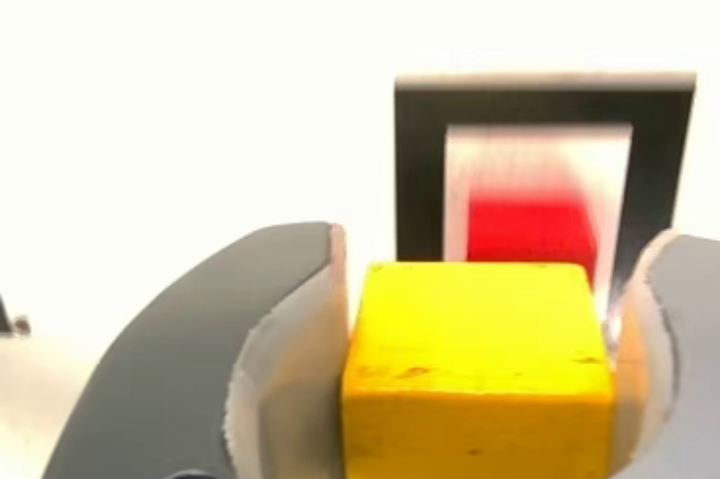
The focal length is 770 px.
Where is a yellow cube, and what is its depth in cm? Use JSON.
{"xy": [492, 433], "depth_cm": 10.8}
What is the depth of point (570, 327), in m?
0.115
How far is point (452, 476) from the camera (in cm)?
11.3
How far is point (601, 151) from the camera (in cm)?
25.9
